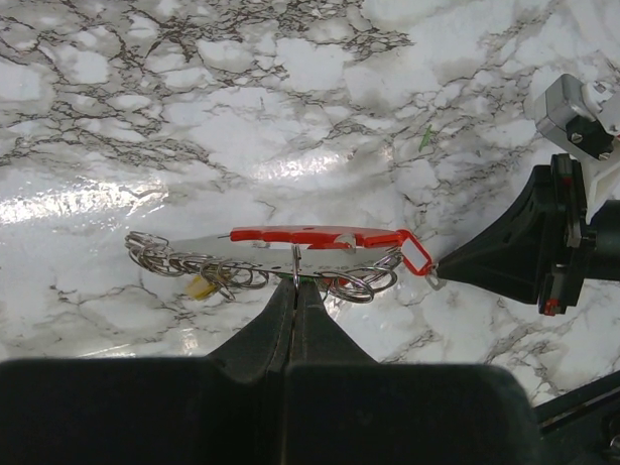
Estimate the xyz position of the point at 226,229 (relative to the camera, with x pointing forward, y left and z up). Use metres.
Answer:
(0.295, 0.062, 0.002)

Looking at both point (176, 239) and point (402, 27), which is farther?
point (402, 27)

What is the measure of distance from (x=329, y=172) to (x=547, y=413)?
1.197 feet

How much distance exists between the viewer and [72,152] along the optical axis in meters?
0.259

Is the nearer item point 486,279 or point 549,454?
point 486,279

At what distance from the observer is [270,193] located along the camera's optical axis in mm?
307

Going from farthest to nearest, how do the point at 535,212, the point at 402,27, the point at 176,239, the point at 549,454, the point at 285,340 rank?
the point at 549,454 → the point at 402,27 → the point at 176,239 → the point at 535,212 → the point at 285,340

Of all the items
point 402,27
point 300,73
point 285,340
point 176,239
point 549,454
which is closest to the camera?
point 285,340

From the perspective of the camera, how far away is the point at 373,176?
337 mm

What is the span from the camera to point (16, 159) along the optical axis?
249 mm

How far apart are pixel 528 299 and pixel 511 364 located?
132 mm

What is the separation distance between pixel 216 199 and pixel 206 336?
0.102 meters

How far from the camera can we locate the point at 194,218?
287 mm

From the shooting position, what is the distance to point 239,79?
0.296 metres

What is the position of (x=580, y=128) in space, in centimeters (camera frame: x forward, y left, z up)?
(21.5, -15.0, 5.8)

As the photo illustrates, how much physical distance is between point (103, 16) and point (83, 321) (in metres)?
0.203

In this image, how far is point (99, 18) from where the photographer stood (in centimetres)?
26.3

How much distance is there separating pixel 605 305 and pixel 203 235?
45.9 cm

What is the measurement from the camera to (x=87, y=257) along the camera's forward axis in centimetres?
26.4

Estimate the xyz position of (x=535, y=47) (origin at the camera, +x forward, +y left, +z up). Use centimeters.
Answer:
(39.8, -23.0, 18.8)

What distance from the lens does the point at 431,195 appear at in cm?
35.9

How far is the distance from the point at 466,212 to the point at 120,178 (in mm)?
297
